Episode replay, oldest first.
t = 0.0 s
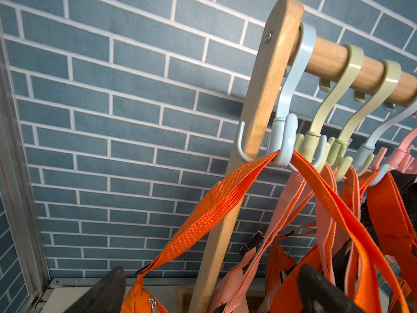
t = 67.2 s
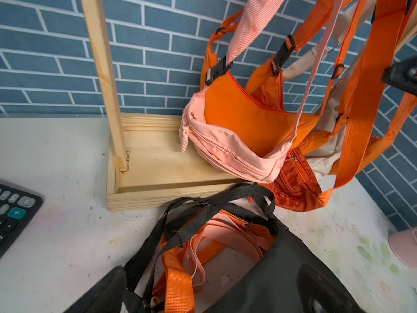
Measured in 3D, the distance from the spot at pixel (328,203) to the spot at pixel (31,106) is 0.886 m.
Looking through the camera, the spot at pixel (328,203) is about 0.548 m away.
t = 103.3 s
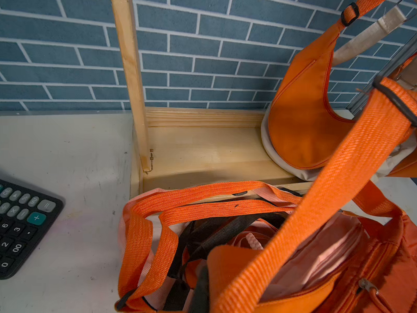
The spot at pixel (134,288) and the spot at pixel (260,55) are 0.522 m apart.
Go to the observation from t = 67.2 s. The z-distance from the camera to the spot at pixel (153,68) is 0.495 m.
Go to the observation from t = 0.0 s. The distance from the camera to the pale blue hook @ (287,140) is 0.149 m.
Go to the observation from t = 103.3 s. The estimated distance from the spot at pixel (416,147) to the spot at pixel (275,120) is 0.257 m.
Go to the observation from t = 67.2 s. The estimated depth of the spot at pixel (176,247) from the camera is 0.303 m.
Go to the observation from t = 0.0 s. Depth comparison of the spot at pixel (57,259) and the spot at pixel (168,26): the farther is the spot at pixel (57,259).
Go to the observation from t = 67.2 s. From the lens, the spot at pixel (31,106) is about 0.468 m away.
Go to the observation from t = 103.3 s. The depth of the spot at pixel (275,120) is 0.421 m.
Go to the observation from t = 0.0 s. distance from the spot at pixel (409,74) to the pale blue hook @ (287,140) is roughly 0.166 m
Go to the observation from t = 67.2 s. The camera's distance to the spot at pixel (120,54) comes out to 0.446 m.
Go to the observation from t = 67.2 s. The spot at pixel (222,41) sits 0.482 m from the camera.
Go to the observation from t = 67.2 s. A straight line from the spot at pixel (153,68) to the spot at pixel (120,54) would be 0.081 m long.
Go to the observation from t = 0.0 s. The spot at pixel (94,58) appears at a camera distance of 0.308 m.
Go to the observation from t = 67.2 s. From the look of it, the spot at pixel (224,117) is 0.446 m from the camera.
